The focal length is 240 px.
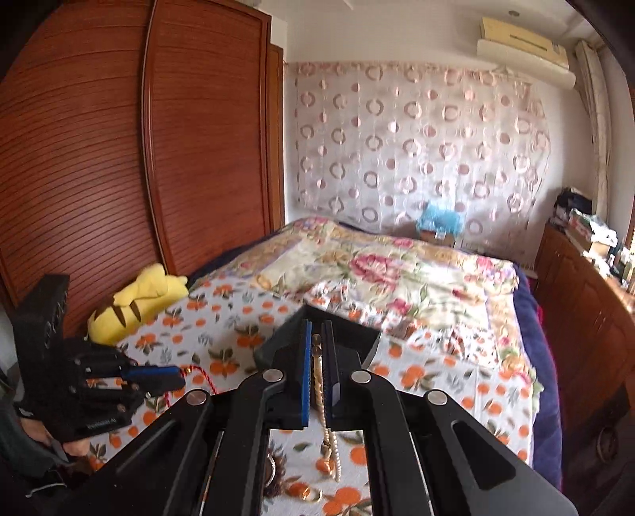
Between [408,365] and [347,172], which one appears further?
[347,172]

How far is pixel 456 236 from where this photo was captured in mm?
1704

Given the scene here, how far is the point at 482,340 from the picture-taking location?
68.5 cm

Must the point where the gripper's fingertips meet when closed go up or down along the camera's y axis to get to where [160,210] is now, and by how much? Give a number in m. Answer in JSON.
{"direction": "up", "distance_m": 0.259}

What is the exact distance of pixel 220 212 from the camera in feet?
3.646

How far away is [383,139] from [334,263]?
1.265m

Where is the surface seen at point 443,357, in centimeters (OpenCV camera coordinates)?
(20.3, 14.3, 33.4)

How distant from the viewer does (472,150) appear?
4.767 feet

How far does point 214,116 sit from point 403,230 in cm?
171.7

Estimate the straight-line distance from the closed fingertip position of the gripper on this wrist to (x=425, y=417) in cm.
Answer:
7.6

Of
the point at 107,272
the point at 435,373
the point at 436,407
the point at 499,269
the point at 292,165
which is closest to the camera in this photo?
the point at 436,407

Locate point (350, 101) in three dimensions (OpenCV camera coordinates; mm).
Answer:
(291, -1405, 1713)

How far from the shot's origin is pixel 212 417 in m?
0.064

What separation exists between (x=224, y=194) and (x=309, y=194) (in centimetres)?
130.7

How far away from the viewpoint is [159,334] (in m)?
0.378

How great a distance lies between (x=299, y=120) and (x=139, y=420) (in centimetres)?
237.2

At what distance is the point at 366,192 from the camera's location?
204.5 centimetres

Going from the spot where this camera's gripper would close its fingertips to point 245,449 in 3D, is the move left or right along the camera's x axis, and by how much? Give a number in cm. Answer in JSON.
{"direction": "left", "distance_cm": 1.9}

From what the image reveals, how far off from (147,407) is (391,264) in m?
1.135

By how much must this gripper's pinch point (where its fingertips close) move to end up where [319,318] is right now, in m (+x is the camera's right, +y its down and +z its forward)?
(0.003, 0.042, 0.242)

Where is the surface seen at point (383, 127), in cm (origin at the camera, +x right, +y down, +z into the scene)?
(54.9, -114.2, 170.8)

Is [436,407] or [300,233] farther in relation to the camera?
[300,233]

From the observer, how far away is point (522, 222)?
1.432 metres

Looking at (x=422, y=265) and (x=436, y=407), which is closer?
(x=436, y=407)

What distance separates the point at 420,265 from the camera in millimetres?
1171

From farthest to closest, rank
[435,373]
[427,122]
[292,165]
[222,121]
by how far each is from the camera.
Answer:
[292,165] > [427,122] > [222,121] > [435,373]

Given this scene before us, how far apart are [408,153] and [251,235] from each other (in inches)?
54.78
